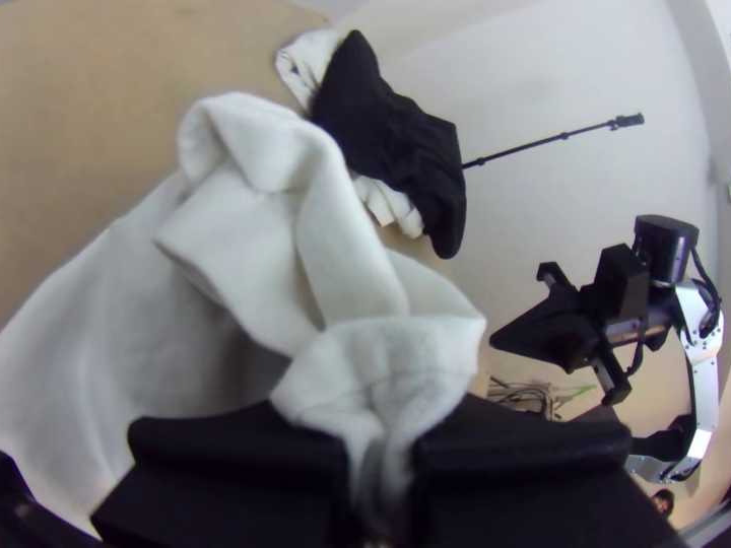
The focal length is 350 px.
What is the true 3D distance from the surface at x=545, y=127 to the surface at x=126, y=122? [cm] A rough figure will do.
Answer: 170 cm
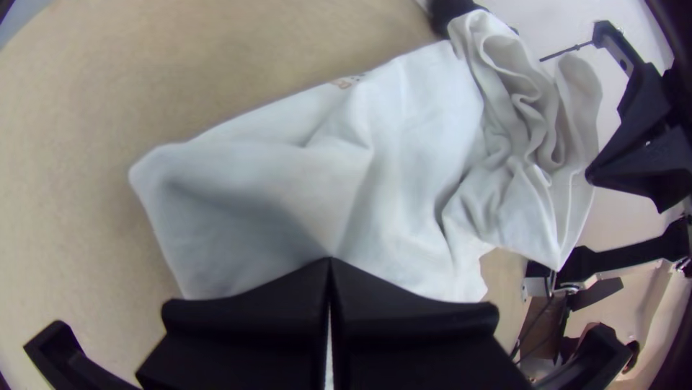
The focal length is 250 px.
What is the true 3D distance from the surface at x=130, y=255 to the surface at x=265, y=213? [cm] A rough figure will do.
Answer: 8 cm
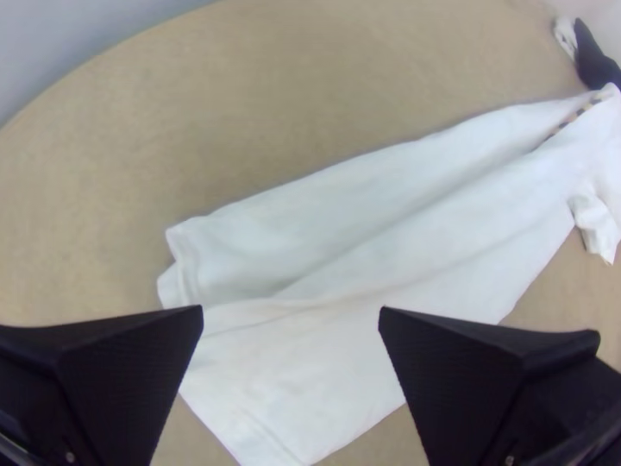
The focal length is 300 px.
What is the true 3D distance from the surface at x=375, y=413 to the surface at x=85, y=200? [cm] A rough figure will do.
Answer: 29 cm
